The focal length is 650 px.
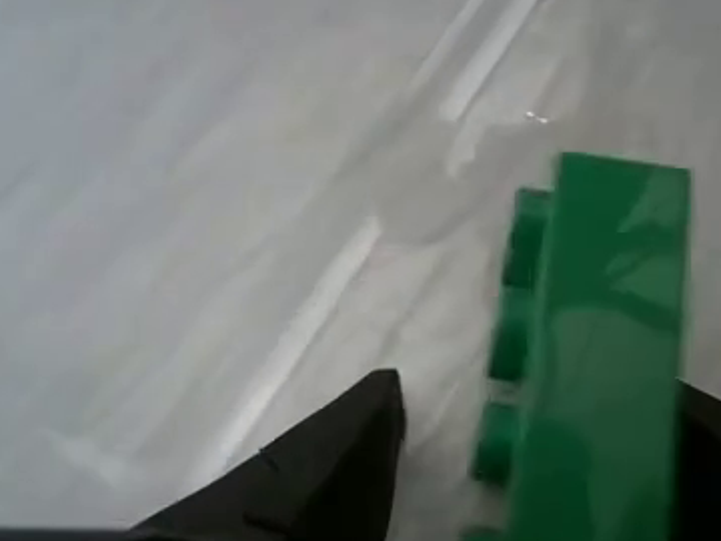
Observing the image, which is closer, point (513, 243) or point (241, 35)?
point (513, 243)

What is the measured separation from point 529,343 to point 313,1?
0.10 m

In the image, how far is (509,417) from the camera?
0.297 ft

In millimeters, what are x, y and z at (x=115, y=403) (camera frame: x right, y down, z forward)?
(-42, 23, 118)

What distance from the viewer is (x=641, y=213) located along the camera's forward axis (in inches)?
3.45

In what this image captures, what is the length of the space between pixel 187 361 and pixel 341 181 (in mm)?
44

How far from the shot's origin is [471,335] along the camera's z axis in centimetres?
11.4

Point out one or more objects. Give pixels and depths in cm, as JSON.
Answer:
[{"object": "long green block", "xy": [597, 389], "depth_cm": 8.0}]

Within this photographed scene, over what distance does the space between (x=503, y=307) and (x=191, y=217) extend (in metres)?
0.07

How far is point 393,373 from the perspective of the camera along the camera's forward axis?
0.348 feet

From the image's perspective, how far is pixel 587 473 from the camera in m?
0.08

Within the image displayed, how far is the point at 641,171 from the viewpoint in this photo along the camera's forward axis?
0.09m

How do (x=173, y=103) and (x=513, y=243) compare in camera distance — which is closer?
(x=513, y=243)

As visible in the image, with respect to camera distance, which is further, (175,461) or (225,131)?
(225,131)

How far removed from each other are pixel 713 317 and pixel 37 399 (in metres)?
0.12

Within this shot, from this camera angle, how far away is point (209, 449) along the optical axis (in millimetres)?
113

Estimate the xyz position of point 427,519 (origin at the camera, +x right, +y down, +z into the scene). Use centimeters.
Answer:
(1.1, 4.1, 10.4)

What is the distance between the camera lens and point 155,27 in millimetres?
146
